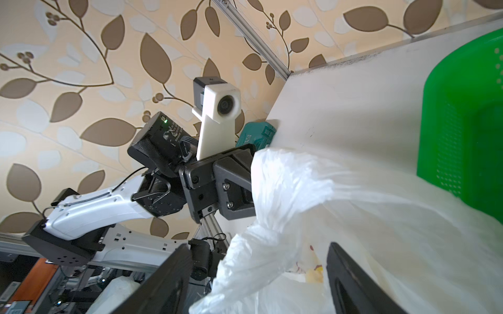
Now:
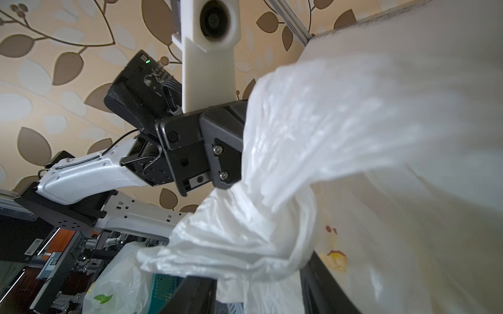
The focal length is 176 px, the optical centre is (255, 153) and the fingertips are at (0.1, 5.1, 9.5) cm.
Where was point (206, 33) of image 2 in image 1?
[220, 112]
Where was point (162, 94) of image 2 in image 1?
[177, 145]
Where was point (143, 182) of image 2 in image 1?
[149, 214]
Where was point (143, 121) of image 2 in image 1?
[160, 165]
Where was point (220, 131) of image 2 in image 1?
[229, 174]
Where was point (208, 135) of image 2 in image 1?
[219, 176]
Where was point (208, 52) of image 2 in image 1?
[220, 123]
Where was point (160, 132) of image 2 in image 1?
[184, 176]
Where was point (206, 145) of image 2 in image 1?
[217, 183]
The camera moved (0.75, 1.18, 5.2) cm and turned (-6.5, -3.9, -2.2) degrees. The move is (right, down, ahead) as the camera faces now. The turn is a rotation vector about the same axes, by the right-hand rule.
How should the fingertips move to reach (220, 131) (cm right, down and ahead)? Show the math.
Same point in image 1: (229, 174)
Lens distortion: small, but non-square pixels can throw off triangulation
Estimated depth ≈ 12.0 cm
Right of the camera = (x − centre x) × depth / focal length = (220 − 255) × 12.0 / 176 = -2.4 cm
Down from the camera = (y − centre y) × depth / focal length = (131 − 153) × 12.0 / 176 = -1.5 cm
From the fingertips = (right, down, depth) − fingertips = (-2.4, -1.5, 12.0) − (0.1, 5.1, 9.5) = (-2.5, -6.6, 2.5) cm
Between the fingers? no
